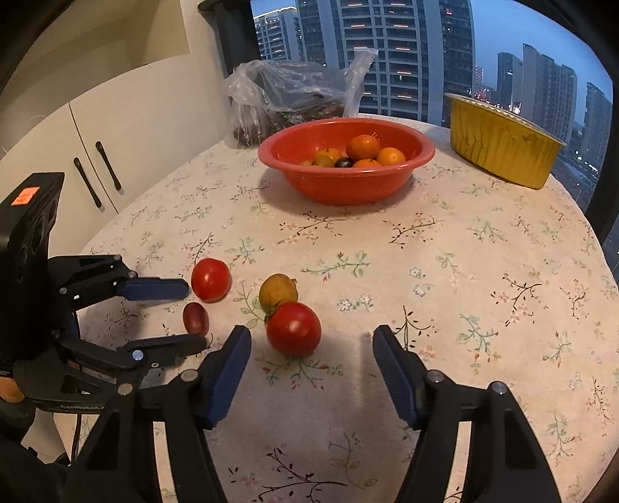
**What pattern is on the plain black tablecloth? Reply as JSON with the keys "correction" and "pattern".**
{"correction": "The tablecloth is not plain black; it is a pale cream or pinkish colour.", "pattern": "small flowers and leafy sprigs"}

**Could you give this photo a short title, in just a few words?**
Robot grippers reaching for fruit

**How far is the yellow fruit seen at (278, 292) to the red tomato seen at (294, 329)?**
3 cm

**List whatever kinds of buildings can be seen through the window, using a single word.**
High-rises

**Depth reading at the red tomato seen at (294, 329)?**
12 cm

